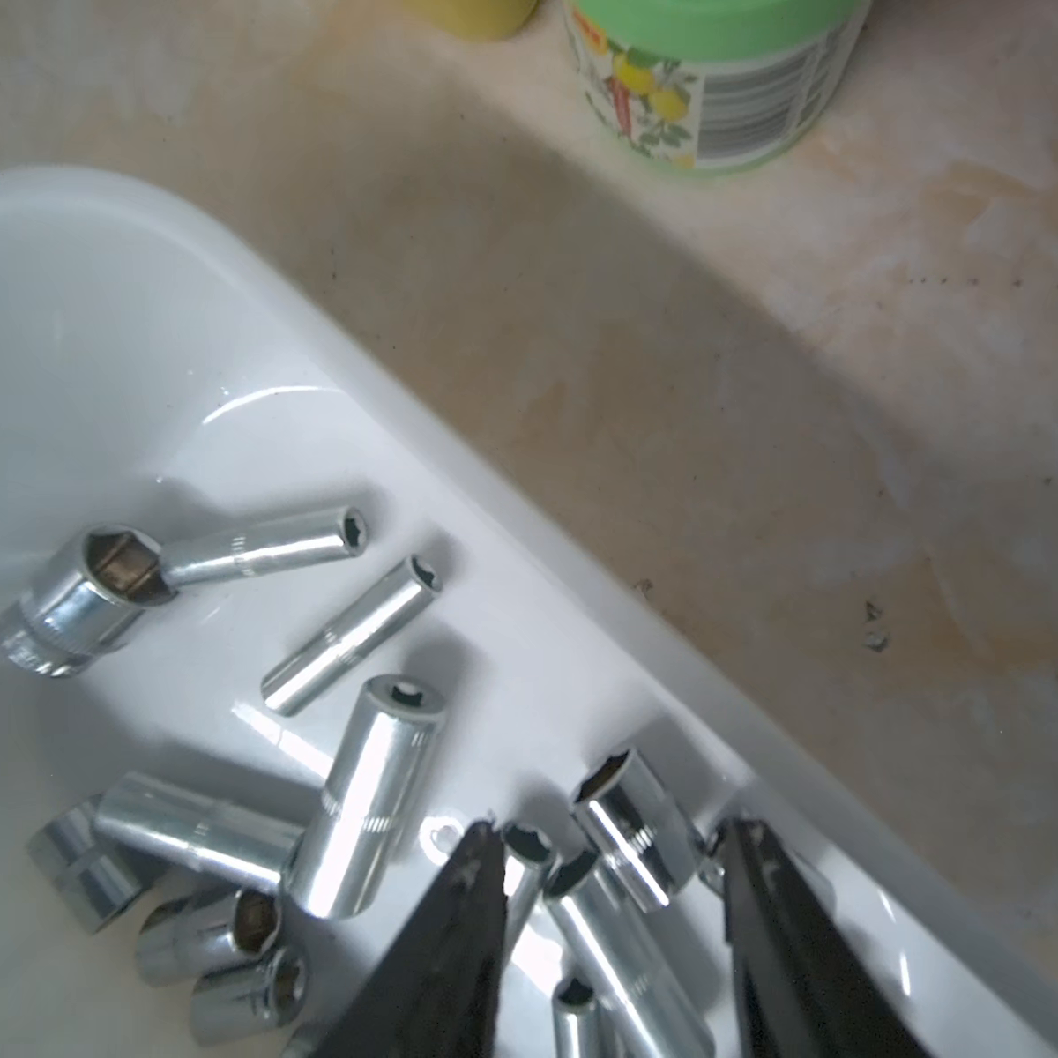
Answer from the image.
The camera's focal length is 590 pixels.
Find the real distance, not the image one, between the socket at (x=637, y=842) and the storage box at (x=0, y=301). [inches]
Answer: 6 inches.
